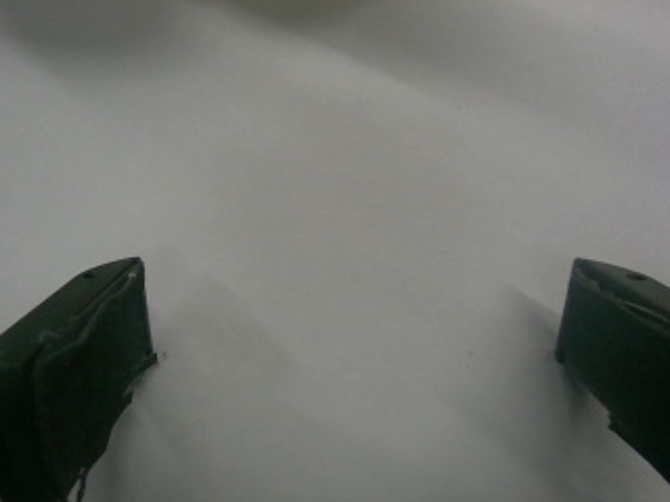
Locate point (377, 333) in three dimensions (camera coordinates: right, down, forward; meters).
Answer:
(0.011, 0.021, 0.115)

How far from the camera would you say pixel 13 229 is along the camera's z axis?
12.2 centimetres

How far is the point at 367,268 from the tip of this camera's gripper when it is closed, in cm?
1.2

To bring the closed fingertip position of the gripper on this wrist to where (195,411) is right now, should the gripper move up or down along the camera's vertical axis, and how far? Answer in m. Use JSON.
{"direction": "down", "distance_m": 0.031}

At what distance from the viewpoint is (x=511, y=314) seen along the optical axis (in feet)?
0.39

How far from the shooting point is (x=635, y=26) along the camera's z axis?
0.554 ft

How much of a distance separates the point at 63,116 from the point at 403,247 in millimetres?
114

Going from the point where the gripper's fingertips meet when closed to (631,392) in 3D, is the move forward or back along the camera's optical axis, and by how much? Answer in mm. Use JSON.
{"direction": "back", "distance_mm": 41}

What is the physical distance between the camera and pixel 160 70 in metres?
0.15

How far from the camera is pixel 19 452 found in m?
0.06

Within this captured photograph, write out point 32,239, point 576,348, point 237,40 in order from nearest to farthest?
1. point 576,348
2. point 32,239
3. point 237,40

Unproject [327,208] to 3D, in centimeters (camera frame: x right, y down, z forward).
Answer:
(-0.2, -1.2, 13.1)

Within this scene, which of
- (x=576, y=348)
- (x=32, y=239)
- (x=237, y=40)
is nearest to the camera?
(x=576, y=348)

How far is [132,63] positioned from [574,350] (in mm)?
154

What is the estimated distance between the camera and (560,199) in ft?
0.44

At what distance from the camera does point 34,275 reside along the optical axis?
0.382ft

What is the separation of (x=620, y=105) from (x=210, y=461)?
162mm

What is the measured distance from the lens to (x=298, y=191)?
0.435ft

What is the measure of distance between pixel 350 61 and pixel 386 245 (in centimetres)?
7.0

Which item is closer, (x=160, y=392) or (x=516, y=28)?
(x=160, y=392)

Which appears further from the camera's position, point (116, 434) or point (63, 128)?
point (63, 128)

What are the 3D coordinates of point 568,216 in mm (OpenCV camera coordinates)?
(67, -10, 133)

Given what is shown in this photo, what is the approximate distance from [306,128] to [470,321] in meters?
0.07

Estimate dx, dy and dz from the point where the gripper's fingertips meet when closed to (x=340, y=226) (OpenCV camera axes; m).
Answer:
(-0.002, -0.013, 0.015)

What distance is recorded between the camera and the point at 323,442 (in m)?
0.10

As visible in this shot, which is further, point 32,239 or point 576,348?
point 32,239

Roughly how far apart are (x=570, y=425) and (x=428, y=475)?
0.119 feet
